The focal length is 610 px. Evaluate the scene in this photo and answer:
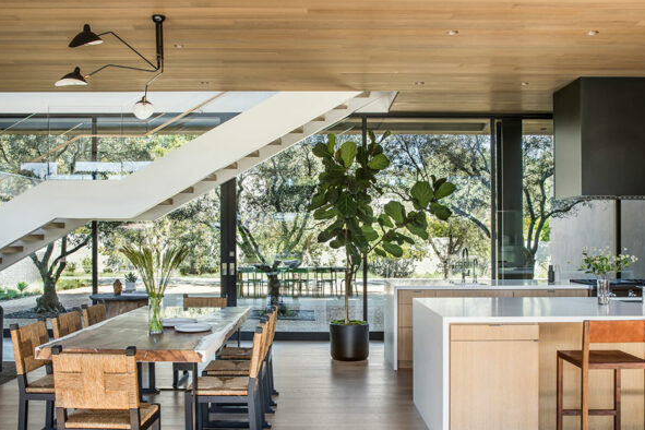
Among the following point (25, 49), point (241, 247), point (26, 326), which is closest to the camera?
point (26, 326)

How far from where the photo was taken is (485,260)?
788 centimetres

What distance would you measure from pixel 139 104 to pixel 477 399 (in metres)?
3.40

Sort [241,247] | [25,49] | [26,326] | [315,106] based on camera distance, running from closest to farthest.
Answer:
1. [26,326]
2. [25,49]
3. [315,106]
4. [241,247]

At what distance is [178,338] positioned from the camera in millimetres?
3949

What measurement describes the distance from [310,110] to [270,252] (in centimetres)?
219

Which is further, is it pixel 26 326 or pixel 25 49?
pixel 25 49

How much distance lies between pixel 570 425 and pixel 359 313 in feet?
13.0

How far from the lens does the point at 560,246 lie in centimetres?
763

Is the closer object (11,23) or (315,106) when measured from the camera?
(11,23)

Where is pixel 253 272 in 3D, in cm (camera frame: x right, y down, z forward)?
(-91, 76, 809)

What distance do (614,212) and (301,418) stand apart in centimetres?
517

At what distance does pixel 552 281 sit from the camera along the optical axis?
7267 mm

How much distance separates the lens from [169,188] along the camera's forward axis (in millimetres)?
6833

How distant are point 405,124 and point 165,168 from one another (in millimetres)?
3127

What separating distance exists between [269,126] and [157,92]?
4.66ft

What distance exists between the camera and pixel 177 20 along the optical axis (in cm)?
432

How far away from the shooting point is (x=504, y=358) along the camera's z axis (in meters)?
3.92

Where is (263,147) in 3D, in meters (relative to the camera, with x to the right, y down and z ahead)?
(-0.70, -0.79, 7.30)

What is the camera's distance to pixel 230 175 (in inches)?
290

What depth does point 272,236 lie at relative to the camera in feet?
26.6

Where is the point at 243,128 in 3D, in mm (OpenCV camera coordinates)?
(-863, -953, 6780)

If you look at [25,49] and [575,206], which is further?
[575,206]
